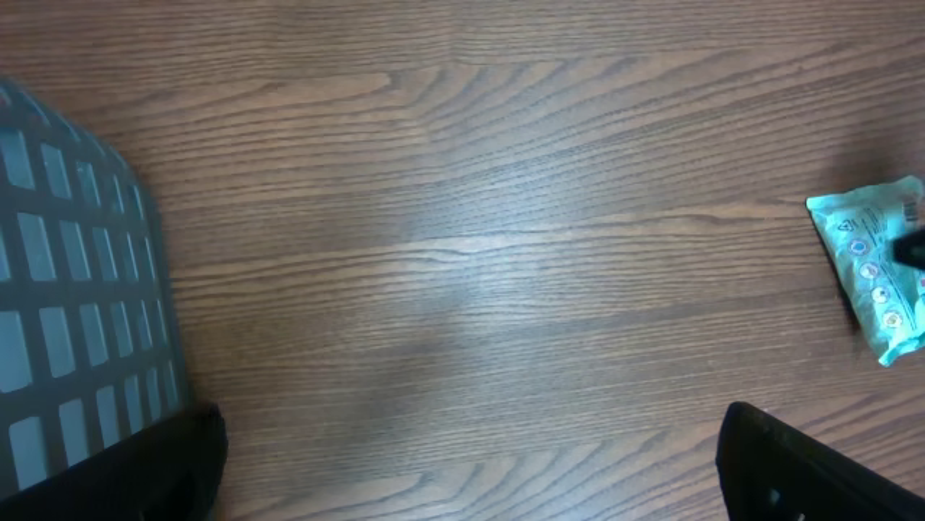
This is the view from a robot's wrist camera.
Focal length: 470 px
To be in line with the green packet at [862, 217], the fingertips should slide 31.0 centimeters to the right.
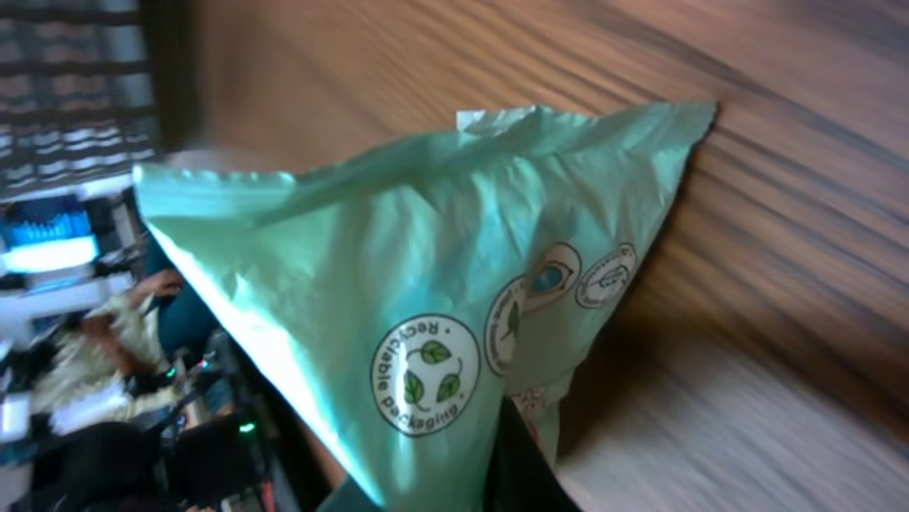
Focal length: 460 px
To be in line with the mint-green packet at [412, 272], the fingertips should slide 0.6 centimeters to the left.
